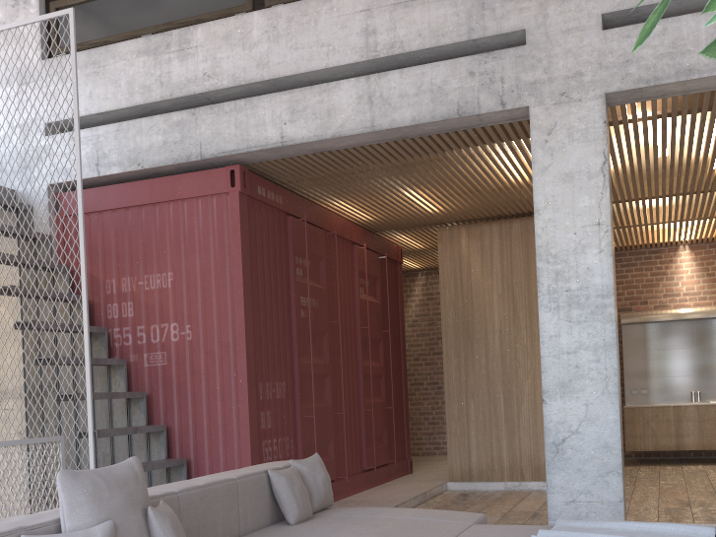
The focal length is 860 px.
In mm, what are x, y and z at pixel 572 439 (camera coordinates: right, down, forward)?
(1542, 1226, 6153)

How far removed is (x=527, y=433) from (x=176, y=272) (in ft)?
15.7

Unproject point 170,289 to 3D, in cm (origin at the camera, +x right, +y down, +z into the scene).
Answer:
(-164, 18, 754)

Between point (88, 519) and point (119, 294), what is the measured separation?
4.75 meters

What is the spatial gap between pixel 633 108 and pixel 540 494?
4.62 m

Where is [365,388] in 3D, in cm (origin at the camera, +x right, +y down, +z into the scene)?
(10, 141, 1010)

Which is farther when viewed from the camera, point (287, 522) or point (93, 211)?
point (93, 211)

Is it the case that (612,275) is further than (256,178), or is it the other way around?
(256,178)

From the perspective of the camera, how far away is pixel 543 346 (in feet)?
20.7

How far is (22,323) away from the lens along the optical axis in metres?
6.80

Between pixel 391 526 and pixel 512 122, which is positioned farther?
pixel 512 122

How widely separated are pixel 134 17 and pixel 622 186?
5684 mm

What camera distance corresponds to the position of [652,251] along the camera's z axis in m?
13.7

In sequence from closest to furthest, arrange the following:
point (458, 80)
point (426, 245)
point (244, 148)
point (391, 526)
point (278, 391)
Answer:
point (391, 526)
point (458, 80)
point (244, 148)
point (278, 391)
point (426, 245)

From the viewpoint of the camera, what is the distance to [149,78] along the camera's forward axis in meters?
7.70

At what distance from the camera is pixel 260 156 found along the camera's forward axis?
7.44 metres

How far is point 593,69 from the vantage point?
6.45m

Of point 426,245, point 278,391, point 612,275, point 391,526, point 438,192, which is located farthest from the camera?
point 426,245

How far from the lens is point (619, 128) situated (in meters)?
7.45

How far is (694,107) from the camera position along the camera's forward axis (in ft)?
22.5

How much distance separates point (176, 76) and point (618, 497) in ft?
16.2

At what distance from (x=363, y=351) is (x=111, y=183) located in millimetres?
3599

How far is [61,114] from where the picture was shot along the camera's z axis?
797 cm
